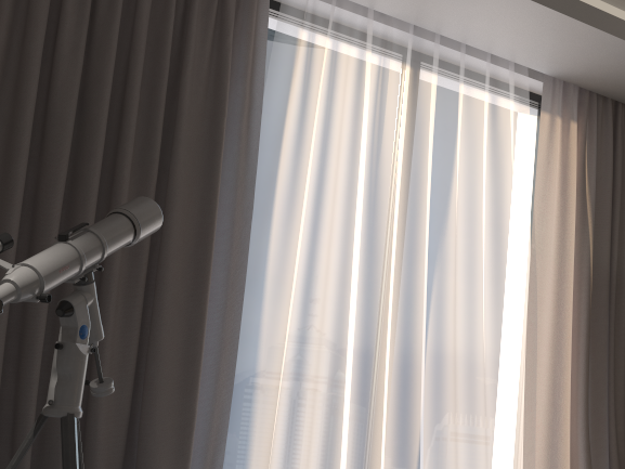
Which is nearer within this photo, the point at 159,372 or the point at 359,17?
the point at 159,372

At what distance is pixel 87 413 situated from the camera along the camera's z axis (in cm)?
321

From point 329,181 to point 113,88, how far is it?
2.99ft

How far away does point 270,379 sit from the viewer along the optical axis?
3.64 metres

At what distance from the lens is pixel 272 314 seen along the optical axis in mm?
3689

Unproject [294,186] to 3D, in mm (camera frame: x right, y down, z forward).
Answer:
(-69, -187, 3792)

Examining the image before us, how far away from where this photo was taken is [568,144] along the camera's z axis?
14.9 ft

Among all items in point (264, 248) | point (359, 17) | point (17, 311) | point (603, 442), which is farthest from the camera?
point (603, 442)

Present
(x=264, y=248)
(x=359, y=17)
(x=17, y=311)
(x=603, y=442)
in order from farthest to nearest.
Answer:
1. (x=603, y=442)
2. (x=359, y=17)
3. (x=264, y=248)
4. (x=17, y=311)

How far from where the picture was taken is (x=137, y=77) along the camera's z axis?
3449mm

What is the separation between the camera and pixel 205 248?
3463 mm

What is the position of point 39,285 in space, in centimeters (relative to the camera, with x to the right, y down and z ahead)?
(-68, 13, 247)

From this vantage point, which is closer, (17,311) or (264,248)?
(17,311)

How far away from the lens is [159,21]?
3584 millimetres

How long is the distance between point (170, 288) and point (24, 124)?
2.36 ft

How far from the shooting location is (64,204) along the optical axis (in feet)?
11.0

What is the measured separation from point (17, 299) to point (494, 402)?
2445 millimetres

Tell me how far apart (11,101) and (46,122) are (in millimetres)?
127

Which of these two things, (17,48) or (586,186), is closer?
(17,48)

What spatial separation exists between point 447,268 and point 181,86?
1390mm

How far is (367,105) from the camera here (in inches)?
156

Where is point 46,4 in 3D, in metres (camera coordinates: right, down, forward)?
(-0.89, -0.77, 3.34)

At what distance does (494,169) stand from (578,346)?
3.01 feet
